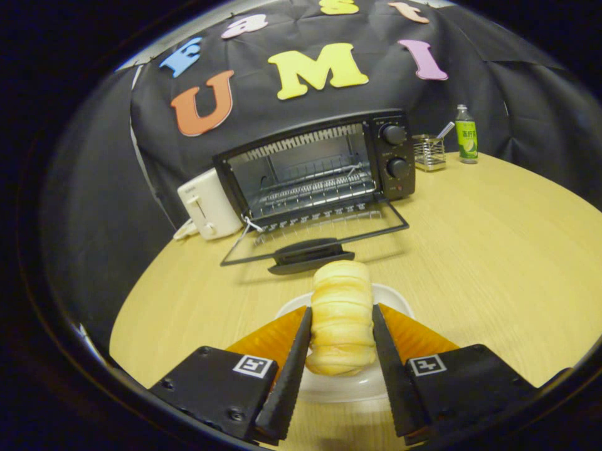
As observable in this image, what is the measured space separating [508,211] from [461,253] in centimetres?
16.0

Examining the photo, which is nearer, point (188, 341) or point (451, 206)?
point (188, 341)

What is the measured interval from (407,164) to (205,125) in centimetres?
77.0

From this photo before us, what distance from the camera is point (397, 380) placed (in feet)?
0.16

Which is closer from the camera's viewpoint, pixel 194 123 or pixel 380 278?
pixel 380 278

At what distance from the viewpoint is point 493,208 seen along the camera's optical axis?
227mm

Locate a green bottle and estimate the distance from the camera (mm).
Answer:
[467,134], 355 mm

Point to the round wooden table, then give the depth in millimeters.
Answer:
[501, 250], 156 millimeters

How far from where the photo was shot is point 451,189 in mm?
323

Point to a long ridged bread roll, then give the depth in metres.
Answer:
(340,313), 0.118 metres

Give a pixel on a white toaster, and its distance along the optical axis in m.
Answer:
(206, 203), 0.401 m

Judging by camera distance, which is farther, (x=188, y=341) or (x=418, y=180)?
(x=418, y=180)

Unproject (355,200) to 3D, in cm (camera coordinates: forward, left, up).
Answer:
(34.0, -9.1, 5.1)

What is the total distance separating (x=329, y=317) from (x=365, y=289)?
3.7 centimetres

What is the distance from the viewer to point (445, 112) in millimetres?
545

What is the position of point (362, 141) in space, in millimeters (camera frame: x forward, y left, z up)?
(297, -92, 159)

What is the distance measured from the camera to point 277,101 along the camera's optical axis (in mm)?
620

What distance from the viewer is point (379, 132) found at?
0.855ft

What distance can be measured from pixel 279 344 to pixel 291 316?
3.5cm

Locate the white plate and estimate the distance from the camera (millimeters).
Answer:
(345, 382), 107 millimeters

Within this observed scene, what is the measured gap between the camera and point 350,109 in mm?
603

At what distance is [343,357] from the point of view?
0.09 metres

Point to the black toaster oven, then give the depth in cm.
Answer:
(320,166), 50.0 cm
